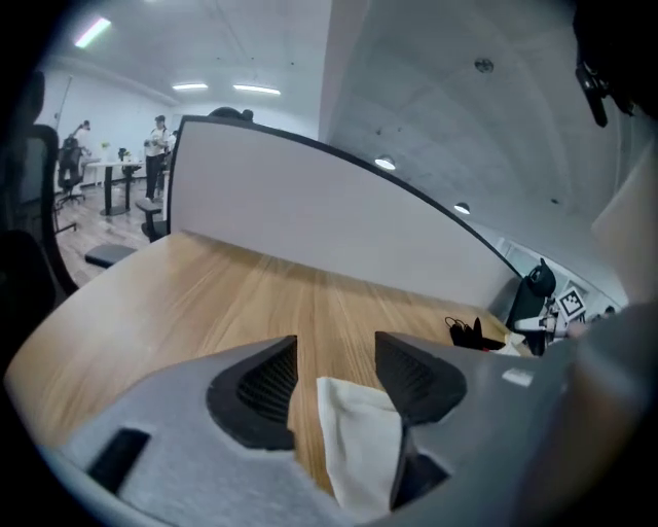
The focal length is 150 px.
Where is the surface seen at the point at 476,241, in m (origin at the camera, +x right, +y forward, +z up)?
(0.457, 0.394, 0.066)

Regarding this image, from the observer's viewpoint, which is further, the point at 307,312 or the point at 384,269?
the point at 384,269

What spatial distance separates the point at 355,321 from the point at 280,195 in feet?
0.90

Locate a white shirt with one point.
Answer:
(354, 433)

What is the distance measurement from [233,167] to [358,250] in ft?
1.05

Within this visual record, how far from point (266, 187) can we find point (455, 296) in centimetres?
67.8

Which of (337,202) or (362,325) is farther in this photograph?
(337,202)

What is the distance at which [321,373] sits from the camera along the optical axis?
0.15 m

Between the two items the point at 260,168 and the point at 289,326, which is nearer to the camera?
the point at 289,326

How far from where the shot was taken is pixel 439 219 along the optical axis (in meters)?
0.35

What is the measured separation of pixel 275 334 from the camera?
169 millimetres

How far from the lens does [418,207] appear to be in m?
0.33

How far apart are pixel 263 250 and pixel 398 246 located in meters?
0.32

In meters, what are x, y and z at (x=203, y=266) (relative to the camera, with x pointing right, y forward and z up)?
(-0.214, 0.209, -0.007)

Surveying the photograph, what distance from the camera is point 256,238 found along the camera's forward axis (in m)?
0.31

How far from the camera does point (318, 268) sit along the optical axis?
35.7cm

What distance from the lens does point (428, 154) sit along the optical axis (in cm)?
339.9

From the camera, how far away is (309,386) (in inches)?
5.13

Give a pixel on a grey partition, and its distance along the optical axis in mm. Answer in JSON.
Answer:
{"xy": [307, 222], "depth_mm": 315}
